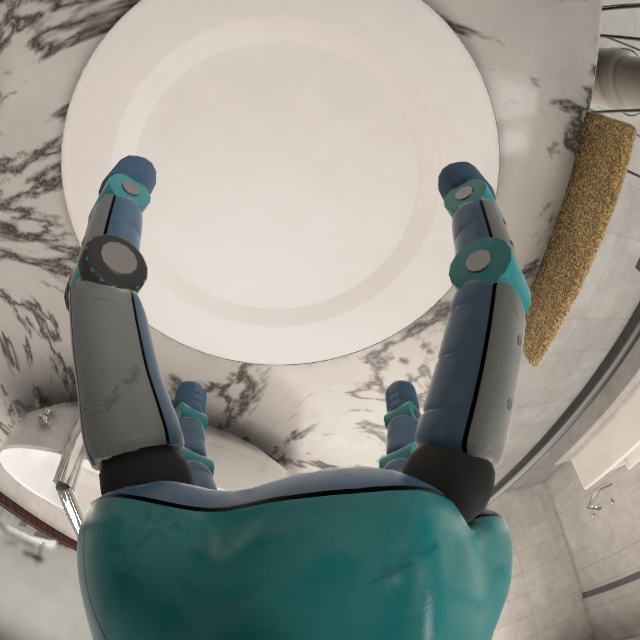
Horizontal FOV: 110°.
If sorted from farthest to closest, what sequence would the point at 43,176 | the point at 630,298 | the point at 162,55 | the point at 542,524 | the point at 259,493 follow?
the point at 542,524 > the point at 630,298 > the point at 43,176 > the point at 162,55 > the point at 259,493

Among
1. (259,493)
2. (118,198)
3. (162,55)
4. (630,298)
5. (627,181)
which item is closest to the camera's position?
(259,493)

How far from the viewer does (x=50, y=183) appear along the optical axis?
9.93 inches

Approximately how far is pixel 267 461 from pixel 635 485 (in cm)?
411.0

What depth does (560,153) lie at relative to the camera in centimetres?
26.1

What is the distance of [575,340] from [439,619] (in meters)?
2.473

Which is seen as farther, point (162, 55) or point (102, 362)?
point (162, 55)

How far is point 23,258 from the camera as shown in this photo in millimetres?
301

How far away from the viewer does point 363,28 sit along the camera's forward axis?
190 mm

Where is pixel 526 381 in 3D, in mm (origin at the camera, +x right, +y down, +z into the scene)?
(1462, 435, 2017)

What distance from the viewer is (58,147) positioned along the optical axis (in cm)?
23.1

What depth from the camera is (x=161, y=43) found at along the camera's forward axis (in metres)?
0.183

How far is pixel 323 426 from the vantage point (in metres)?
0.535

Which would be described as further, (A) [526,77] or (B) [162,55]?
(A) [526,77]

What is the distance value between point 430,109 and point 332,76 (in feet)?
0.287

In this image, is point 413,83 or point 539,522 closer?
point 413,83

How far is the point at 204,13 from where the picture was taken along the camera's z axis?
0.172 meters

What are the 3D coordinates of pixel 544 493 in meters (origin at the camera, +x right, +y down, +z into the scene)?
(3.180, 2.457, 3.513)

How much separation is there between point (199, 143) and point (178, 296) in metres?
0.167

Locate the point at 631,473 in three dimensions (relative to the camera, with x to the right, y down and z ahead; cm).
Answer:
(337.1, 166.1, 218.9)

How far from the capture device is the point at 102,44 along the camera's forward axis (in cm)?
17.0

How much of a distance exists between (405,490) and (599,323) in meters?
2.537

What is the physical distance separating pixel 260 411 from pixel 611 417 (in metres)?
2.931
